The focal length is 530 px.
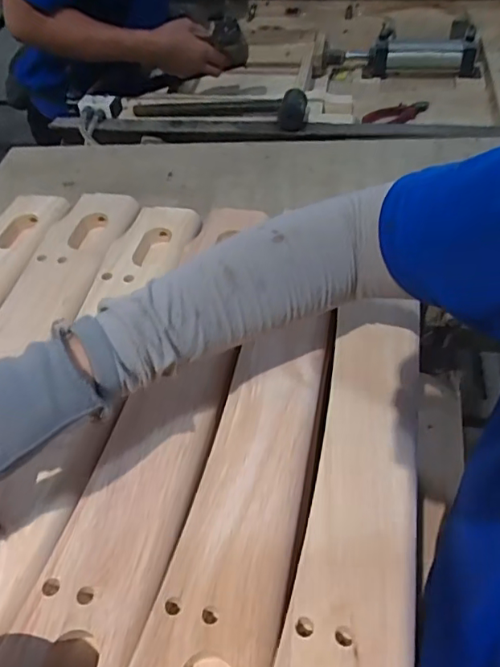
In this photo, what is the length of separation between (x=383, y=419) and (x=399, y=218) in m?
0.144

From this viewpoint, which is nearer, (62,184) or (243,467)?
(243,467)

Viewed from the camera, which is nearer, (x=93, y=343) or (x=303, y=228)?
(x=93, y=343)

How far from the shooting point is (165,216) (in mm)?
553

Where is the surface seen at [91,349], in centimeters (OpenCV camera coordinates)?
(-8.2, 0.8, 27.3)

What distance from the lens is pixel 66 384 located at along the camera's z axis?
0.842 feet

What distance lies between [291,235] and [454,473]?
405 mm

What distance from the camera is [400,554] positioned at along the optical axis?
31.5cm

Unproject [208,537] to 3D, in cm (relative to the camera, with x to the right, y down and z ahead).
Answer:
(-2.6, 12.7, 33.1)

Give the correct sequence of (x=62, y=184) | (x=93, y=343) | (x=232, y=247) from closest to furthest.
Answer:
1. (x=93, y=343)
2. (x=232, y=247)
3. (x=62, y=184)

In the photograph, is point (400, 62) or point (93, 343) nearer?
point (93, 343)

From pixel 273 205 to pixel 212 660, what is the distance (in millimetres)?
588

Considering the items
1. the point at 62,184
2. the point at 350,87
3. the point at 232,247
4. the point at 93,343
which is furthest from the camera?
the point at 350,87

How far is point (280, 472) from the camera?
13.88 inches

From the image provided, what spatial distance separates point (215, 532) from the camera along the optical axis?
332 millimetres

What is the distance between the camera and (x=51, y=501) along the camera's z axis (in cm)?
35.3

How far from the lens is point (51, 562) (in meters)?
0.324

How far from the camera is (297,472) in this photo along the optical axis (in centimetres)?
35.3

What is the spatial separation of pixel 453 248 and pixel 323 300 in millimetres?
85

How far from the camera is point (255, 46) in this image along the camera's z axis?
1262 millimetres

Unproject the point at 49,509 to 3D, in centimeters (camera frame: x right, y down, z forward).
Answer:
(-13.2, 11.6, 35.0)

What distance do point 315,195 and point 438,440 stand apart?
37.4cm

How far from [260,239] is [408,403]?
0.164 m
